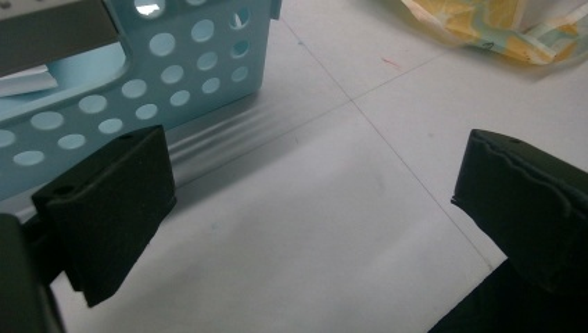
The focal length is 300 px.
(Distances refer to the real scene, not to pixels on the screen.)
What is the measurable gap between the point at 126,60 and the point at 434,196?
146 mm

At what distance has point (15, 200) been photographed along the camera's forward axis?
0.409ft

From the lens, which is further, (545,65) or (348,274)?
(545,65)

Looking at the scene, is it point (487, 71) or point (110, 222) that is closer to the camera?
point (110, 222)

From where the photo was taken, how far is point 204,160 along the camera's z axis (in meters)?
0.145

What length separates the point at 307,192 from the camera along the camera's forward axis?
0.144 metres

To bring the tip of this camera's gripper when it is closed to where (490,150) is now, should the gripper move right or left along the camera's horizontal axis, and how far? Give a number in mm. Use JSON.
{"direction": "right", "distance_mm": 44}

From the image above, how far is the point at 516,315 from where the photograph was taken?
0.128 m

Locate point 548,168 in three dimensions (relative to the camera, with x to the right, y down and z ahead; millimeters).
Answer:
(54, 0, 64)

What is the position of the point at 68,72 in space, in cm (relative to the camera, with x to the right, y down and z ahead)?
(-11.6, -4.8, 15.3)

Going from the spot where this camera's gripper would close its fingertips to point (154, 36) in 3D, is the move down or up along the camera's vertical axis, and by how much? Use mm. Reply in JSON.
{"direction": "up", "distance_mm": 38}

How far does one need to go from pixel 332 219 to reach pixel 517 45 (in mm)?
174

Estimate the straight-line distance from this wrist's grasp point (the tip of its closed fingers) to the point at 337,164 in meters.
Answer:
0.049

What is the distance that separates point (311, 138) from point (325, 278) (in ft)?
0.227

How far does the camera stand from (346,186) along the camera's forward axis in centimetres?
14.8

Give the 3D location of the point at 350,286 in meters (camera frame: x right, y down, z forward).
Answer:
(0.024, 0.051, 0.128)

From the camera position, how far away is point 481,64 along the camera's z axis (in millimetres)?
198

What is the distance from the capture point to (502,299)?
131mm

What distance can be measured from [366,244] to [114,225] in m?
0.104

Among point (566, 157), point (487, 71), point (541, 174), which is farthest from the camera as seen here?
point (487, 71)

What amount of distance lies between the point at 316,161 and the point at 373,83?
0.065 m

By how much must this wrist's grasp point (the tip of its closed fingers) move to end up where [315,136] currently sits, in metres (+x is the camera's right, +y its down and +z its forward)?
(0.007, -0.011, 0.051)

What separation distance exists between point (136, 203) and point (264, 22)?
0.088 meters

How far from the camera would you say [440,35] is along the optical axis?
0.207 m

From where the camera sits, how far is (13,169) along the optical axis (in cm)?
11.2

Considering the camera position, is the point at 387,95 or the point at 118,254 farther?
the point at 387,95

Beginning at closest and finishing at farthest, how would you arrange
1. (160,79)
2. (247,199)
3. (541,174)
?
(541,174) < (160,79) < (247,199)
